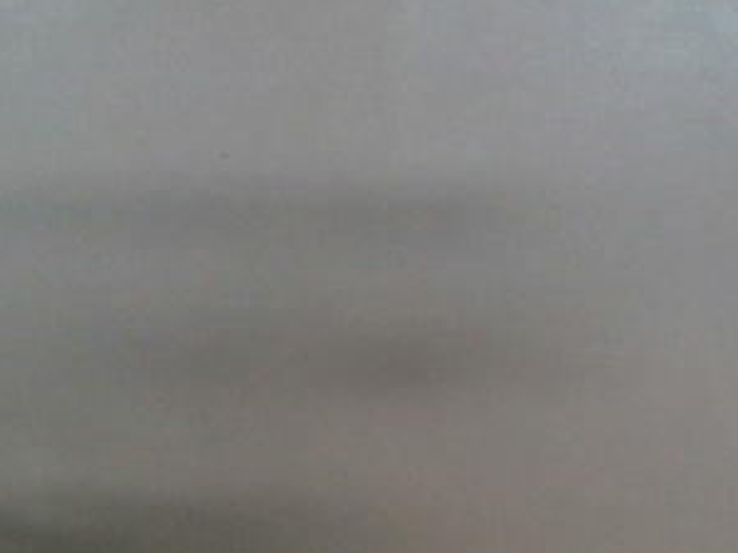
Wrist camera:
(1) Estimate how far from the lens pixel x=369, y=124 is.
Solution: Around 0.603 metres.
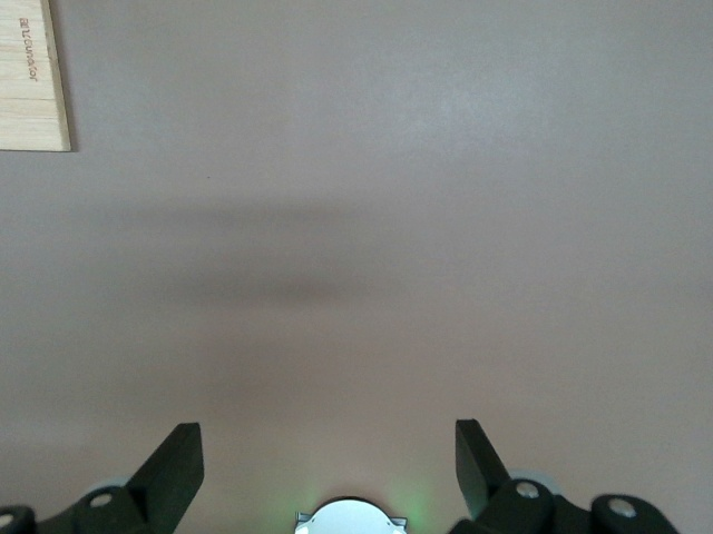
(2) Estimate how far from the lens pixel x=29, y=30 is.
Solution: Around 0.528 metres.
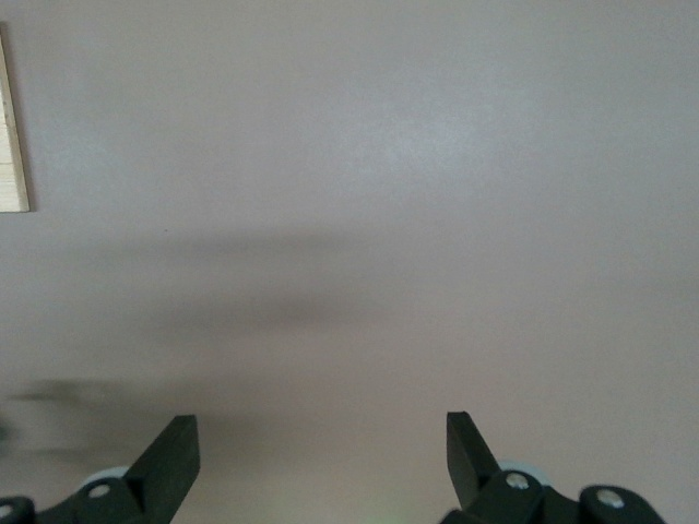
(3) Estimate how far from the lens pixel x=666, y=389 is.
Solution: Around 0.621 metres.
